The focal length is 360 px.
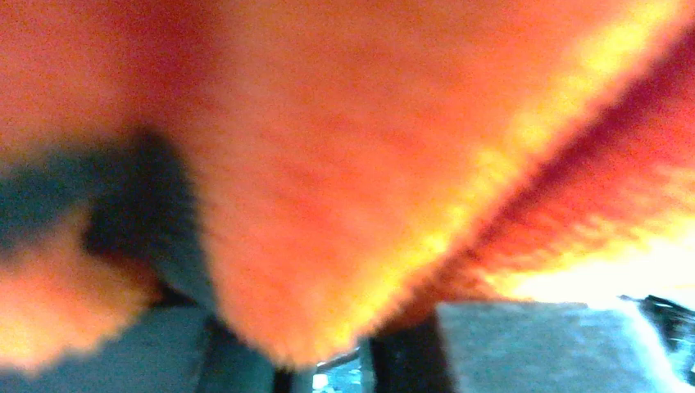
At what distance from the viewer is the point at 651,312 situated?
0.39 meters

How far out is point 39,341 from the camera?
32 millimetres

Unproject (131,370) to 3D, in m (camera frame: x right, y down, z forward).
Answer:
(-0.018, 0.015, 0.030)

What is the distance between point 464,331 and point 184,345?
2.8 cm

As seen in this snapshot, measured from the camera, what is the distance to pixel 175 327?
36mm

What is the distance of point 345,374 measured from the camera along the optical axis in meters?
0.27

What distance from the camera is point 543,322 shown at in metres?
0.03

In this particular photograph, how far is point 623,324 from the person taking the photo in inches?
1.24

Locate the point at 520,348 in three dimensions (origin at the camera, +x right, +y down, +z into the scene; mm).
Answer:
(16, 13, 30)

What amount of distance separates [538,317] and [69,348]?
4.3 centimetres

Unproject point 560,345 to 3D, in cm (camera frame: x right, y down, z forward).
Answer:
(1.9, 1.3, 3.1)

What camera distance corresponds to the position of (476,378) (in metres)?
0.03

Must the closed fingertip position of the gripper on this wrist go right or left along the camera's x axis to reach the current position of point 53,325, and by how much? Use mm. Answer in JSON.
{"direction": "left", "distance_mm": 25}

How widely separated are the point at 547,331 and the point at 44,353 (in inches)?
1.77

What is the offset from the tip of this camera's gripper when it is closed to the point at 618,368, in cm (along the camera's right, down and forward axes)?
(2.6, -0.4, -12.0)

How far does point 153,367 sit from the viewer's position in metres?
0.03

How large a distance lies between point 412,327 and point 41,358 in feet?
0.12

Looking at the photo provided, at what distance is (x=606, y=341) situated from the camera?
3.1cm

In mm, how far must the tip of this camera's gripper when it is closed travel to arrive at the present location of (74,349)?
120
